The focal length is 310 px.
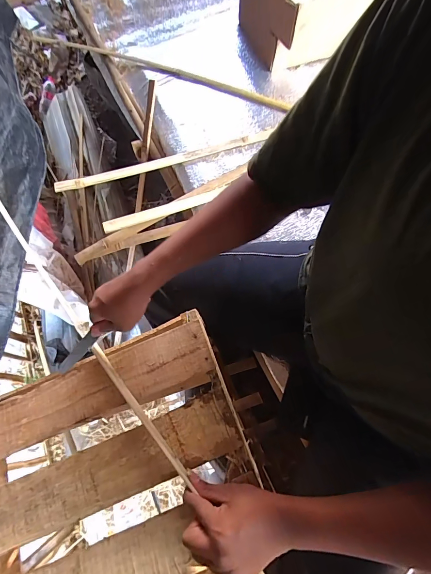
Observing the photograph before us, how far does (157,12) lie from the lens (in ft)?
3.636

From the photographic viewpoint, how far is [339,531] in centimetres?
35.6

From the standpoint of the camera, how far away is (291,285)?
555 millimetres

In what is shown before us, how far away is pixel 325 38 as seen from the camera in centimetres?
85.9

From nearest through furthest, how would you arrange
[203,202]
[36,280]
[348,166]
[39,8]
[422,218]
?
[422,218] → [348,166] → [203,202] → [36,280] → [39,8]

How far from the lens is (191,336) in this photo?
20.12 inches

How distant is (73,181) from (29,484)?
25.68 inches

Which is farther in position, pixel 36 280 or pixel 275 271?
pixel 36 280

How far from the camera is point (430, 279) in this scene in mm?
223

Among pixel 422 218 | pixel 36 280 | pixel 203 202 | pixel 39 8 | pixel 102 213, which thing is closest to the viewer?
pixel 422 218

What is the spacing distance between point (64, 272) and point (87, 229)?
0.295 meters

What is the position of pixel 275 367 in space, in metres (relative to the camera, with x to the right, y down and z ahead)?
(0.125, 0.170, 0.659)

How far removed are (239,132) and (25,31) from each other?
77.72 inches

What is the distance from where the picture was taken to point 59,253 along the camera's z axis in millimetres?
1054

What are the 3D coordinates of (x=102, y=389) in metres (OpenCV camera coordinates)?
(-0.180, 0.163, 0.500)

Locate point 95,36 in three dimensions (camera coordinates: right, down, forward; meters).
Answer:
(-0.407, -0.852, 1.055)

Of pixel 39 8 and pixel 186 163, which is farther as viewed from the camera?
pixel 39 8

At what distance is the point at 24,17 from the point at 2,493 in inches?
97.39

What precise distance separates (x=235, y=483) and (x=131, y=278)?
1.010 ft

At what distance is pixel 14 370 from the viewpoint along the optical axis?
137.9cm

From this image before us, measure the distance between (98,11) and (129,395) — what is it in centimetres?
131.9

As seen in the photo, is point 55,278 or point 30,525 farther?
point 55,278

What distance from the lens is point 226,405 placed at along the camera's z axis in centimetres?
46.8
